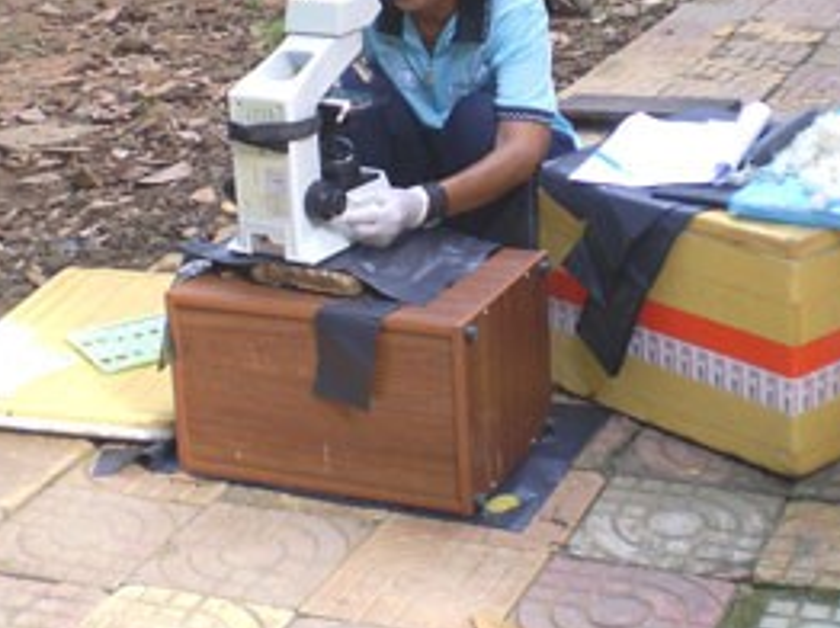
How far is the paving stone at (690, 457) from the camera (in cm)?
318.6
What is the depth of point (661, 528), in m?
2.969
